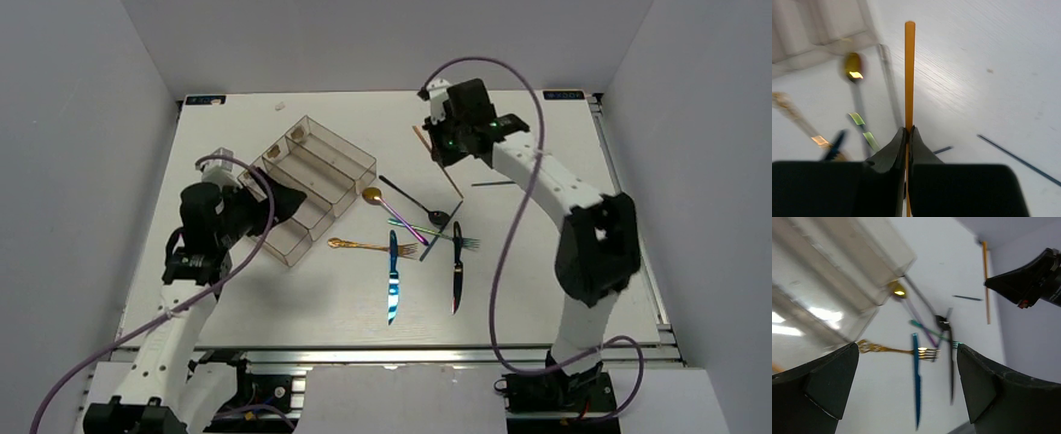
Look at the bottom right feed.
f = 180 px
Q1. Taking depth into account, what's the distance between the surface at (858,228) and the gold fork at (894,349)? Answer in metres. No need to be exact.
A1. 0.26 metres

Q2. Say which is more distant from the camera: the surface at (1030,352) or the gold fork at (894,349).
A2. the surface at (1030,352)

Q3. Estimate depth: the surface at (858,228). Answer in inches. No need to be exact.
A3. 14 inches

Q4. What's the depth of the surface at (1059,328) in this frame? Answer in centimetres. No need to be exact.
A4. 69 centimetres

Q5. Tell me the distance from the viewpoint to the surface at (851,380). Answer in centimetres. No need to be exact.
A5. 14 centimetres

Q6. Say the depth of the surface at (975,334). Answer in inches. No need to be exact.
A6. 25 inches

